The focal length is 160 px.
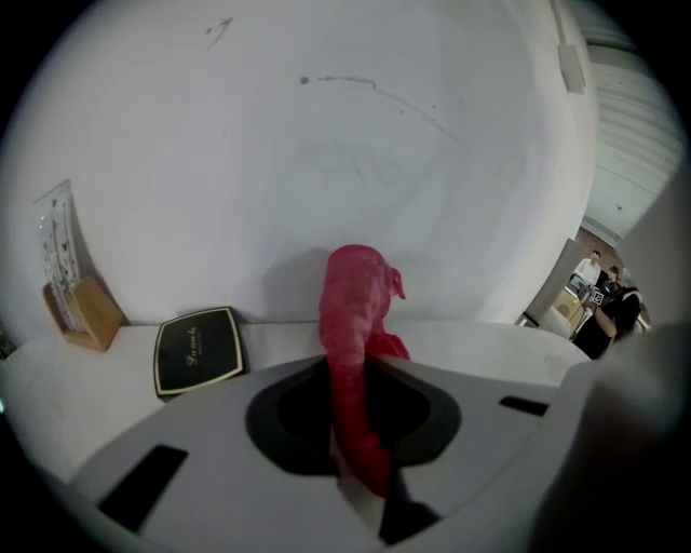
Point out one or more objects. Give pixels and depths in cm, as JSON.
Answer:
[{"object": "red cloth", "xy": [353, 314], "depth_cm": 9.9}]

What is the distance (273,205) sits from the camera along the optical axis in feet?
0.284

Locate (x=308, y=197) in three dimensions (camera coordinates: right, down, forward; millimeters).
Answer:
(-22, -48, 90)

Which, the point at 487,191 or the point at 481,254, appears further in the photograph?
the point at 481,254

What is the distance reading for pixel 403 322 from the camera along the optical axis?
0.549 feet

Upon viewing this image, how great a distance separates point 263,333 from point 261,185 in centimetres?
11.0

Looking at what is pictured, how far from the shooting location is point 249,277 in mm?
107

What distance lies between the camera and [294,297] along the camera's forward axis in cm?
12.8

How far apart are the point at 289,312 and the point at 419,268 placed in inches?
5.05

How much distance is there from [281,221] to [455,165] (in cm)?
14.0

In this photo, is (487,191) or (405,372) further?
(487,191)

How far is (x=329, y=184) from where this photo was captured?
0.089m

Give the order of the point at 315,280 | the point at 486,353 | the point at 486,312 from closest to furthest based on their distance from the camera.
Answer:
the point at 315,280 → the point at 486,353 → the point at 486,312

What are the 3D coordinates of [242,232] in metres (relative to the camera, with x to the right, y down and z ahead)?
(-0.064, -0.027, 0.089)

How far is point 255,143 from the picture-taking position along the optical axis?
0.064 meters

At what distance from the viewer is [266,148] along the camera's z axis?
0.223 feet

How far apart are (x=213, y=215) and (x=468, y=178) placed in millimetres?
196

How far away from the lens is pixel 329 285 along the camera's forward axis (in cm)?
11.0
